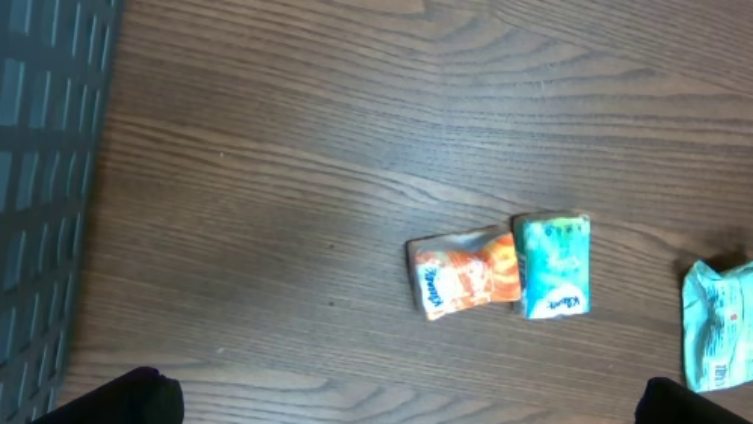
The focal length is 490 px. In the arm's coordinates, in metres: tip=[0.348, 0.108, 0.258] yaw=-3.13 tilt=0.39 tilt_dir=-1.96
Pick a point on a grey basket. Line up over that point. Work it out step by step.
Grey basket: pixel (17, 6)
Spot straight below the gripper: (345, 233)
Error right in the image ≈ -0.129 m
Error up in the image ≈ 0.106 m
Image right, in the arm's axes = (cos(yaw), sin(yaw)) = (cos(-3.13), sin(-3.13)) = (-1.000, -0.012)
Image up, in the arm's axes = (-sin(yaw), cos(yaw)) = (0.012, -1.000)
Move = error right × image right + error up × image up = -0.129 × (-1.000, -0.012) + 0.106 × (0.012, -1.000) = (0.130, -0.104) m
Goal = tip + move = (0.348, 0.108) + (0.130, -0.104) = (0.478, 0.004) m
Distance to move = √(0.130² + (-0.104)²) = 0.166 m
Already lined up (within 0.02 m)? 0.166 ≥ 0.02, so no
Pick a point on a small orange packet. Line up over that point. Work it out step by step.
Small orange packet: pixel (464, 263)
Spot straight below the gripper: (345, 233)
Error right in the image ≈ 0.081 m
Error up in the image ≈ -0.018 m
Image right, in the arm's axes = (cos(yaw), sin(yaw)) = (cos(-3.13), sin(-3.13)) = (-1.000, -0.012)
Image up, in the arm's axes = (-sin(yaw), cos(yaw)) = (0.012, -1.000)
Move = error right × image right + error up × image up = 0.081 × (-1.000, -0.012) + (-0.018) × (0.012, -1.000) = (-0.081, 0.017) m
Goal = tip + move = (0.348, 0.108) + (-0.081, 0.017) = (0.267, 0.125) m
Distance to move = √((-0.081)² + 0.017²) = 0.083 m
Already lined up (within 0.02 m)? 0.083 ≥ 0.02, so no
